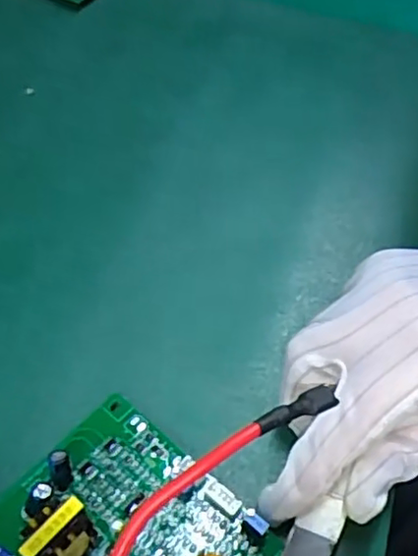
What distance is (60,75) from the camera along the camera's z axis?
39.9 centimetres

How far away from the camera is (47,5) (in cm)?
43.2

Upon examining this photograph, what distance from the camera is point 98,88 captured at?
1.298ft

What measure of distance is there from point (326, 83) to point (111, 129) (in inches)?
5.44

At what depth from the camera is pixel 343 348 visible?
0.756ft

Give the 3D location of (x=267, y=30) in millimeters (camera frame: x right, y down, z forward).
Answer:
(40, -172, 415)

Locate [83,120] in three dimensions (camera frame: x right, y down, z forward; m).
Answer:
(-0.076, -0.096, 0.378)

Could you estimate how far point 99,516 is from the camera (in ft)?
0.801

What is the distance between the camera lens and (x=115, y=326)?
297 mm

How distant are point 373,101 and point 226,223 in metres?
0.135

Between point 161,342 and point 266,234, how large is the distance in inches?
3.24

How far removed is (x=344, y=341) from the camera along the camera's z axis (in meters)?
0.231

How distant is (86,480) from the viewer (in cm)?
25.3

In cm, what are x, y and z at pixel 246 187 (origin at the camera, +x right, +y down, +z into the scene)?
(2.2, -5.2, 34.8)

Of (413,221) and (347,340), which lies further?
(413,221)

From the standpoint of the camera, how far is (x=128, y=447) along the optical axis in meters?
0.259

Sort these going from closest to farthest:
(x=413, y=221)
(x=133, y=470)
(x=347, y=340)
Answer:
1. (x=347, y=340)
2. (x=133, y=470)
3. (x=413, y=221)

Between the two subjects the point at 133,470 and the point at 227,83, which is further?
the point at 227,83

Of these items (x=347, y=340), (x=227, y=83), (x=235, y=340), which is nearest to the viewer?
(x=347, y=340)

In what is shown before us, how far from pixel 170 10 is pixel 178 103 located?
8.8 centimetres

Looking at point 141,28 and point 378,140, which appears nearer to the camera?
point 378,140

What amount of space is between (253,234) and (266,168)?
4.9 centimetres

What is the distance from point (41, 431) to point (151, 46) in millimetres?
265
